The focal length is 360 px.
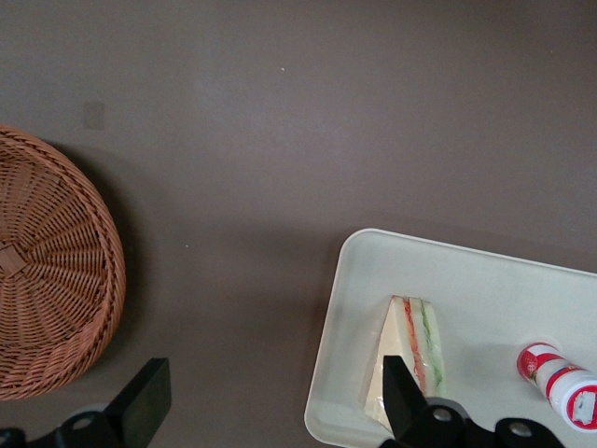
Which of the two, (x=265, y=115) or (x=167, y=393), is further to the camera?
(x=265, y=115)

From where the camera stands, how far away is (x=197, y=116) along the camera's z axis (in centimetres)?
39.4

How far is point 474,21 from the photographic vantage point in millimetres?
373

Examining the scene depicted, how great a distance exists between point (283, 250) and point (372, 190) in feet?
0.40

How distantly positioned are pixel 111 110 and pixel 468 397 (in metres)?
0.53

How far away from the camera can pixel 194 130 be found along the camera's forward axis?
39.6 centimetres

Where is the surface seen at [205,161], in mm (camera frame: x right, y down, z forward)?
(-106, -76, 401)

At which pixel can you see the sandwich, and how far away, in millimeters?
[415,355], 371 millimeters

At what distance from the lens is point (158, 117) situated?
0.40 meters

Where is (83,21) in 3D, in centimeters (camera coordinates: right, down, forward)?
(-23.3, -22.3, 38.5)

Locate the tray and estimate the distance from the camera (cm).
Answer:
(485, 290), 40.8 cm

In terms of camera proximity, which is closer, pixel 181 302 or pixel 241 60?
pixel 241 60

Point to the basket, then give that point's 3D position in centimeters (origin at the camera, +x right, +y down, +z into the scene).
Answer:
(47, 299), at (-29.1, 8.0, 41.1)

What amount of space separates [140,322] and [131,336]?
0.069 ft

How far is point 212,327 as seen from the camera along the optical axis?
0.43 metres

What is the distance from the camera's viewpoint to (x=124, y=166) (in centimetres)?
40.4

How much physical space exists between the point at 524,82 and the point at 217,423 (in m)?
0.52

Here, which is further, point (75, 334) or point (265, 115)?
point (75, 334)

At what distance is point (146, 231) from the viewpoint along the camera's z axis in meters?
0.41

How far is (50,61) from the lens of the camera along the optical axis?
0.39 meters
